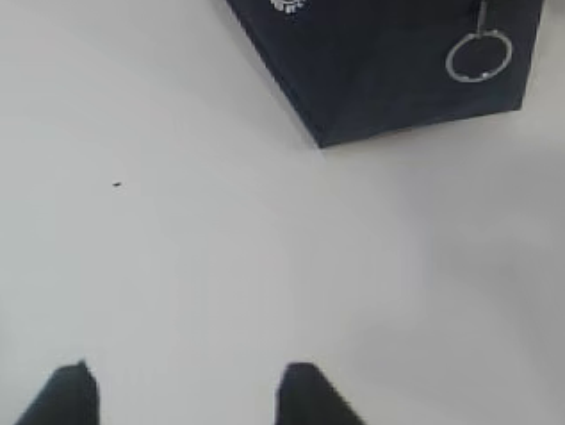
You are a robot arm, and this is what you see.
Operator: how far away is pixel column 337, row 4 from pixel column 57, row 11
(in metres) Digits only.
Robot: 0.190
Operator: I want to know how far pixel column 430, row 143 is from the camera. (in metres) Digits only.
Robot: 0.475
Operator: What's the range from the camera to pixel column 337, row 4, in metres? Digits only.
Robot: 0.423
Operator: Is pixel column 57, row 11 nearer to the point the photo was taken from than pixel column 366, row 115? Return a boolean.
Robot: False
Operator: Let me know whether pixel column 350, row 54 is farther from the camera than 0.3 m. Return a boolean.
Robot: True
